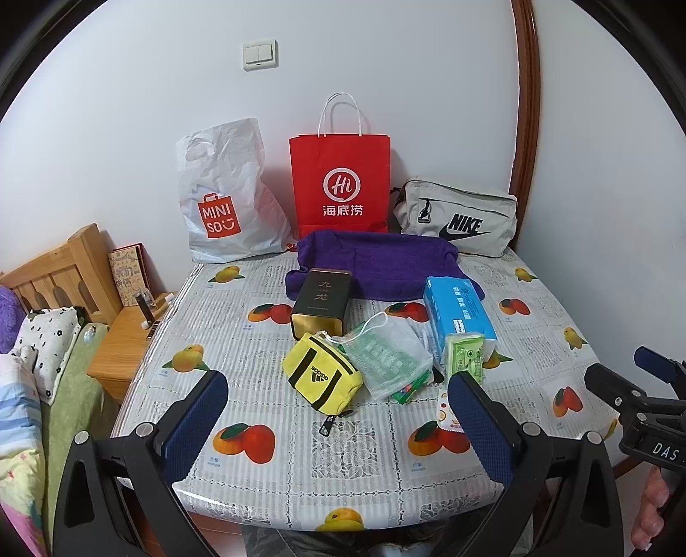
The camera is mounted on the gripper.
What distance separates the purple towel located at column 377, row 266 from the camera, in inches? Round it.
23 inches
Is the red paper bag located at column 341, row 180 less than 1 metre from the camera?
yep
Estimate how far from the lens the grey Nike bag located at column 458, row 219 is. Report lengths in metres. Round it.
0.59 metres
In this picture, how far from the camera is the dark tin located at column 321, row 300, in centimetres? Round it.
40 centimetres
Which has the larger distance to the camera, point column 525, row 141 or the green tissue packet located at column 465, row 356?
point column 525, row 141
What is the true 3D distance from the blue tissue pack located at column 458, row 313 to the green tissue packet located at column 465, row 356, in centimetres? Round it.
8 centimetres
